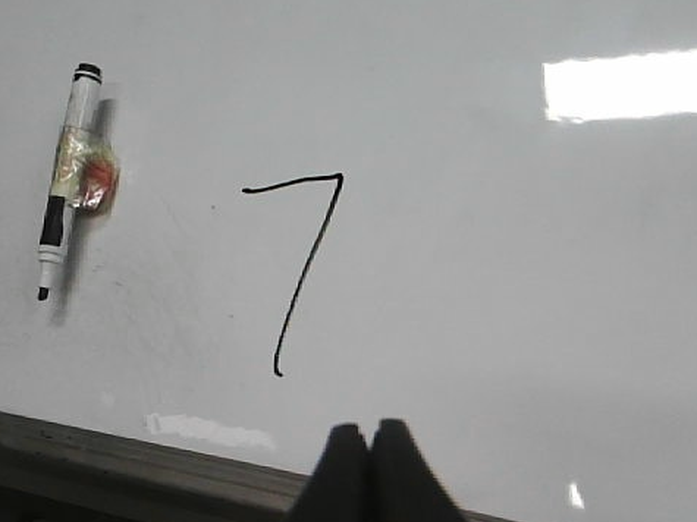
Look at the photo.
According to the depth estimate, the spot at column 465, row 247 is 334 millimeters from the camera.
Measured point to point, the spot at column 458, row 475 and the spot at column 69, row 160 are 277 millimeters apart.
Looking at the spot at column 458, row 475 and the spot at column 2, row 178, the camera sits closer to the spot at column 458, row 475.
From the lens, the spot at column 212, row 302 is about 382 millimeters away.
